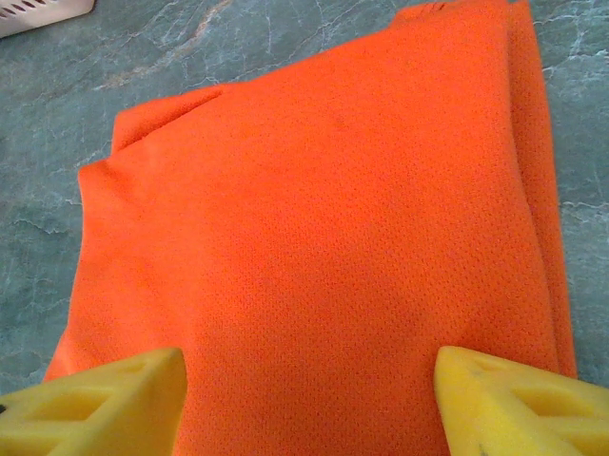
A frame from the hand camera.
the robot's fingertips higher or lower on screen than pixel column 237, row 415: Higher.
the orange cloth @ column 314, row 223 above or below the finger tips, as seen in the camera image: Above.
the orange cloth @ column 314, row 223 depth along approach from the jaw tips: 3.8cm.
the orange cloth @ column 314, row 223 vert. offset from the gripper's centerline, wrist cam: 2.1cm up.
